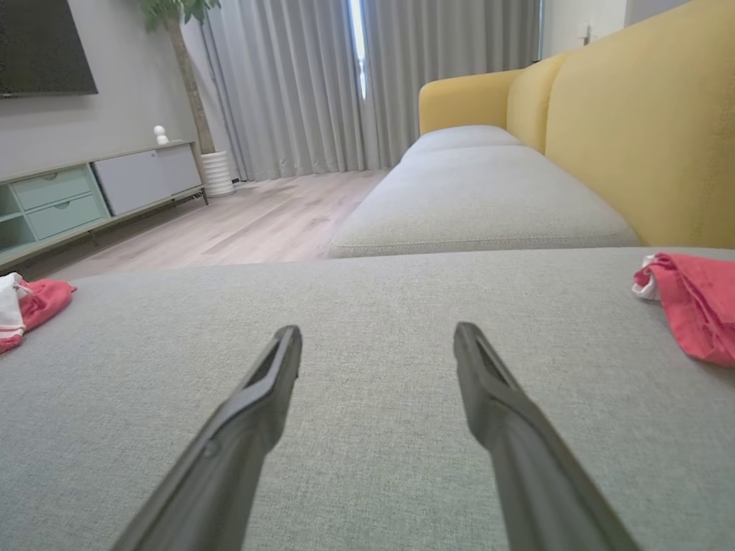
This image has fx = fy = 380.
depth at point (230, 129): 3.94m.
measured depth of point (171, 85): 3.23m.
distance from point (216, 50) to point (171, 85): 0.73m.
